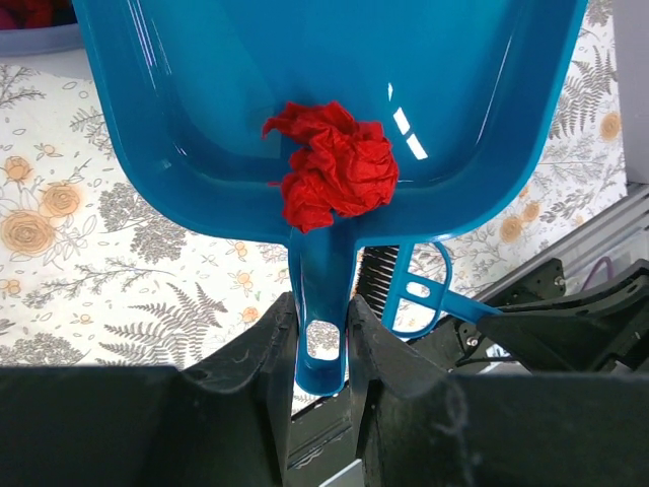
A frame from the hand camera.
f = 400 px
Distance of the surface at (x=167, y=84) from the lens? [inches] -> 4.6
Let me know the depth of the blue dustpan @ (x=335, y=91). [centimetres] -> 11.6
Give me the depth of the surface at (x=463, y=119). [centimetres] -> 11.7
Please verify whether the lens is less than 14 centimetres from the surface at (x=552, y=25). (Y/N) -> Y
